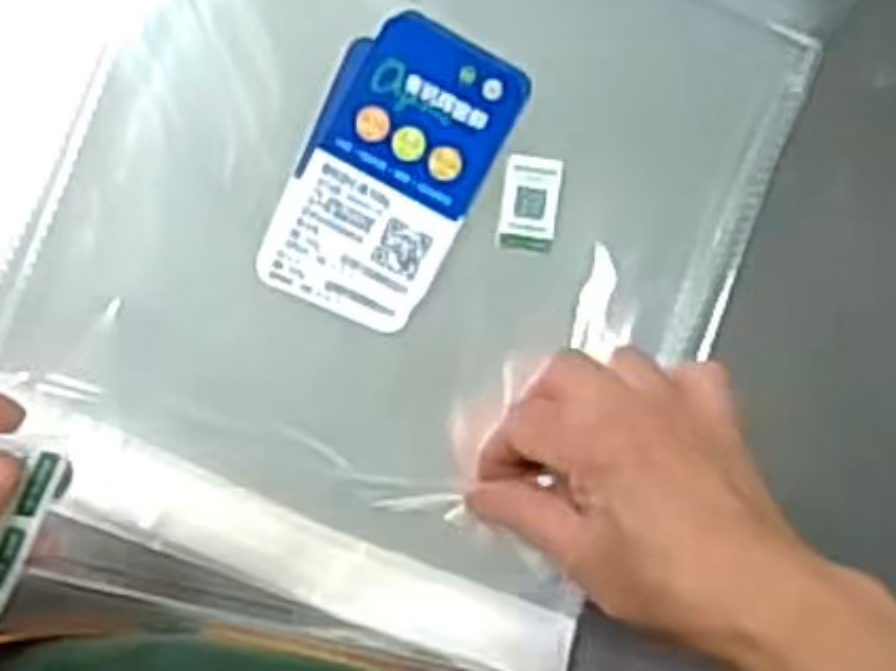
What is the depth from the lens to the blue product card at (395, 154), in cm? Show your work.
Opposite edges: (460, 35), (316, 310)
Actual size parallel to the image plane ≈ 11.6 cm
Size in pixels = √((460 − 316)² + (310 − 35)²) = 310 px
Focal length ≈ 1400 px
Distance = focal length × actual size ÷ size in pixels = 1400 × 11.6 ÷ 310 = 52.4 cm
